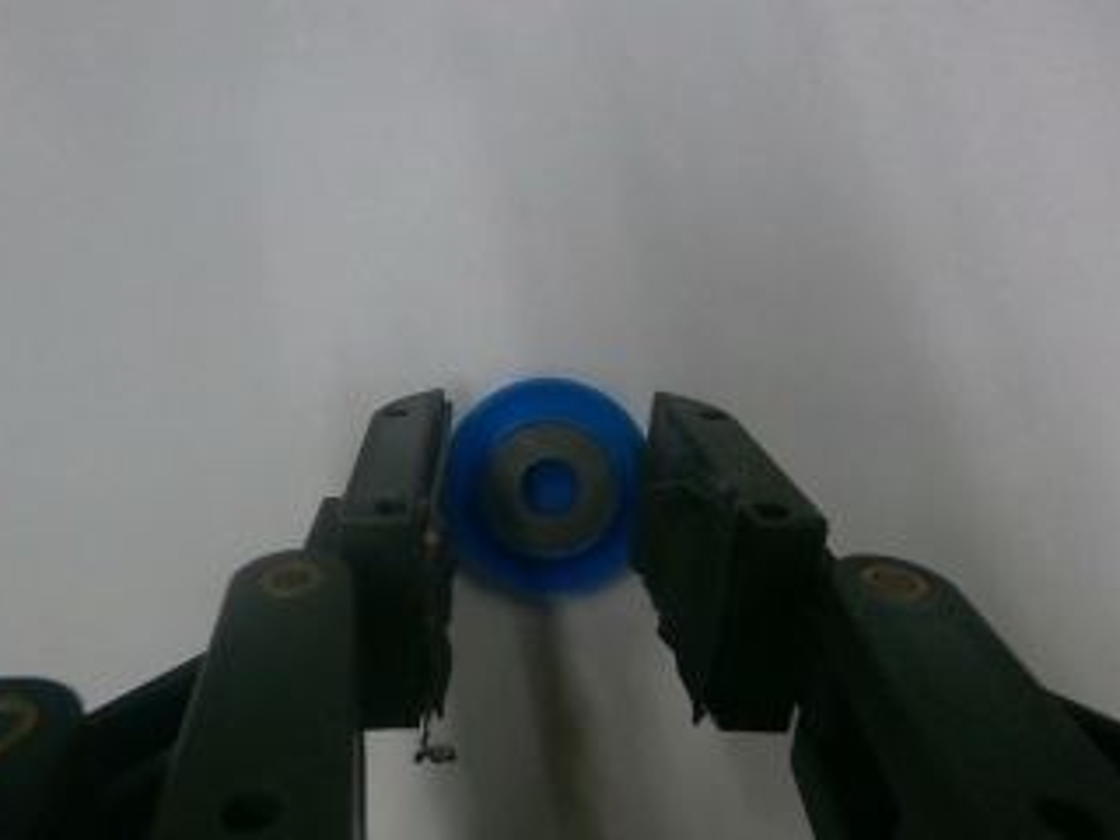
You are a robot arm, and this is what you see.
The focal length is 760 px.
What gripper opening do I need for the blue disc? A rough figure will do.
My estimate is 21 mm.
